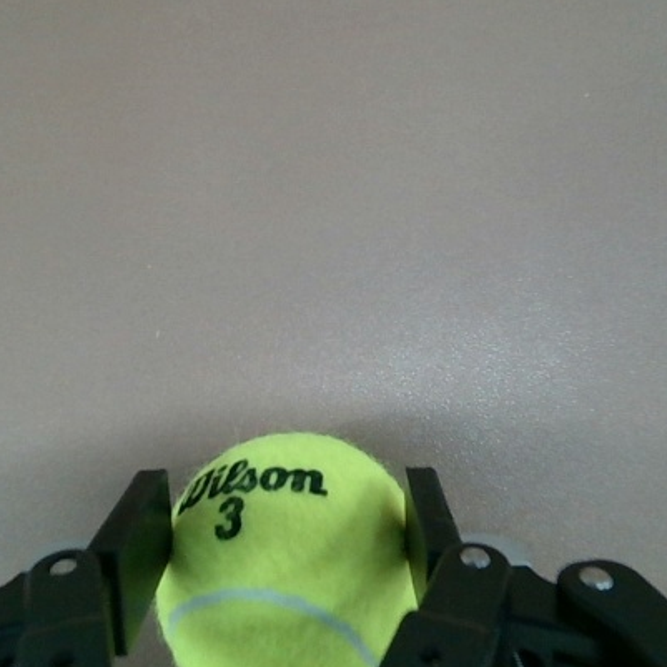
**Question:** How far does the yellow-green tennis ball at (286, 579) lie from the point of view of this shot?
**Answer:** ~13.7 cm.

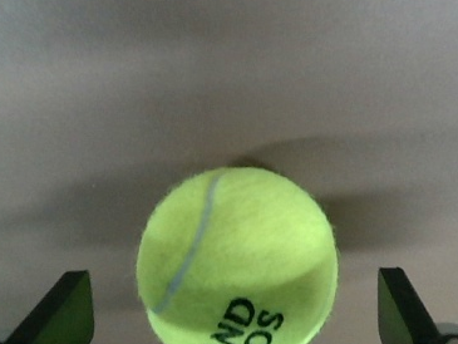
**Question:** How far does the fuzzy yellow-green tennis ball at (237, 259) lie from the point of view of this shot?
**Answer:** ~14.6 cm.

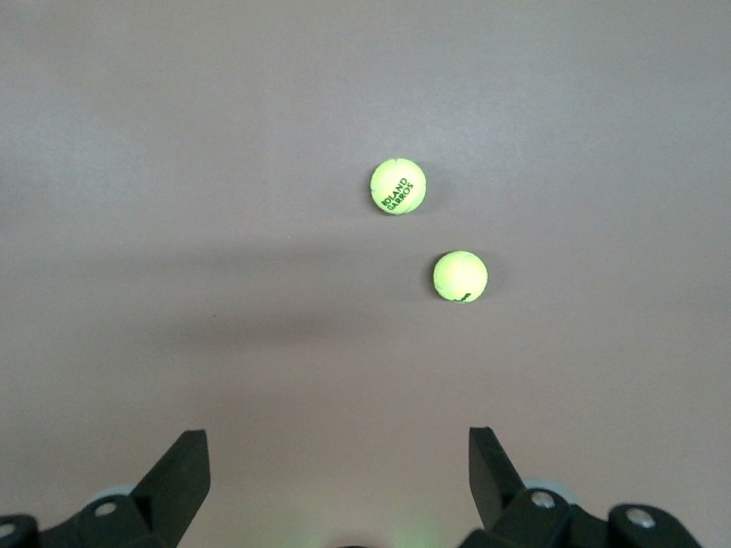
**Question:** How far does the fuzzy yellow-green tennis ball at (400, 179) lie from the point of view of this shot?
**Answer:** ~52.6 cm.

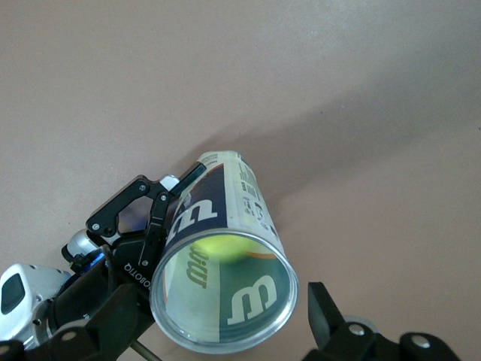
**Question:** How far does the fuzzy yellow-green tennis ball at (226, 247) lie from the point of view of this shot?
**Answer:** ~21.5 cm.

